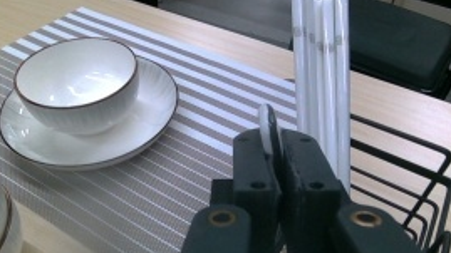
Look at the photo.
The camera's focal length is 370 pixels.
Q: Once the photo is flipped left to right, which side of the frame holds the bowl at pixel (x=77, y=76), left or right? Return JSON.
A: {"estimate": "right"}
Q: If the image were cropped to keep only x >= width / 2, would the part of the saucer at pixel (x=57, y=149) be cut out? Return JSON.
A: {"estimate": "yes"}
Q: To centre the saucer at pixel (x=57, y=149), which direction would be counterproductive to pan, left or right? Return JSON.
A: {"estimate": "right"}
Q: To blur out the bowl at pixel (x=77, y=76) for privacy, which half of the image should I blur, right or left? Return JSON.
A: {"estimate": "left"}
